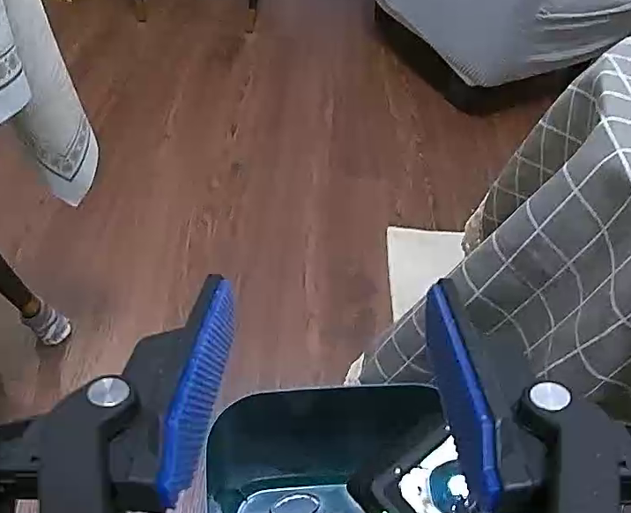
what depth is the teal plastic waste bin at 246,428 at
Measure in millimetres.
Roughly 469 millimetres.

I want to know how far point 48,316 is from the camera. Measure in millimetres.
It's about 684 millimetres away.

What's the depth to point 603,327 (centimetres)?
29.4 centimetres from the camera.

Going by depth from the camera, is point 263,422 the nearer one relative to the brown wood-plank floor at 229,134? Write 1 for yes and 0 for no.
1

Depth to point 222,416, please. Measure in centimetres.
Around 40.8 centimetres.

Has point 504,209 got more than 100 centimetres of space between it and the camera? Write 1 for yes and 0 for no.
0

